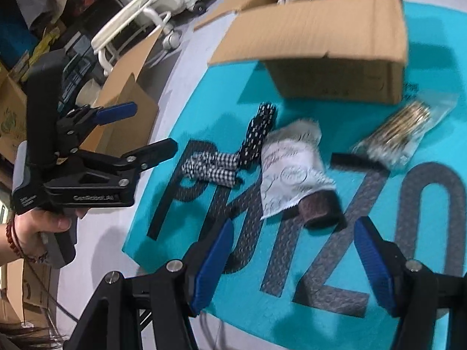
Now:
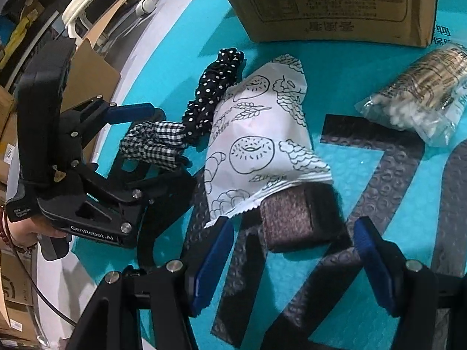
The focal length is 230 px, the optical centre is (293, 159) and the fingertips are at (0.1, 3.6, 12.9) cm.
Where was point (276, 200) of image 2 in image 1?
[306, 200]
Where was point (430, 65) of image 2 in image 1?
[395, 120]
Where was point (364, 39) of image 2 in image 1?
[357, 100]
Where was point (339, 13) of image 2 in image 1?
[341, 84]
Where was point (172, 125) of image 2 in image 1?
[228, 156]
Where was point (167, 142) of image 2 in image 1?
[226, 167]
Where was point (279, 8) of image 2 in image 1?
[301, 78]
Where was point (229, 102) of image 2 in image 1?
[275, 145]
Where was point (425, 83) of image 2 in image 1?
[391, 133]
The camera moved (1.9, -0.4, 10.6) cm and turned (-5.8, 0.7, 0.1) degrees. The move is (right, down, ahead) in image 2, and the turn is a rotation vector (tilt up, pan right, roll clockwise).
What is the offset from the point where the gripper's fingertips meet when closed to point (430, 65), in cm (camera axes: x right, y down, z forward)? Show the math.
In image 1: (395, 120)
Lens distortion: too large to triangulate
Depth by eye ≈ 12.9 cm
Right of the camera ≈ 9.5 cm
Down from the camera ≈ -6.5 cm
From the fingertips = (right, down, depth) − fingertips = (9.5, -6.5, 12.9) − (0.1, 3.6, 12.9) = (9.4, -10.1, 0.0) cm
Is that point where the fingertips would close? no
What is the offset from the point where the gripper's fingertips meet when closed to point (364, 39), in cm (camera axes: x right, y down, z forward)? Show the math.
In image 1: (357, 100)
Lens distortion: too large to triangulate
Depth by eye ≈ 16.5 cm
Right of the camera ≈ 5.9 cm
Down from the camera ≈ -9.9 cm
From the fingertips = (right, down, depth) − fingertips = (5.9, -9.9, 16.5) − (0.1, 3.6, 12.9) = (5.8, -13.5, 3.6) cm
Is that point where the fingertips would close? no
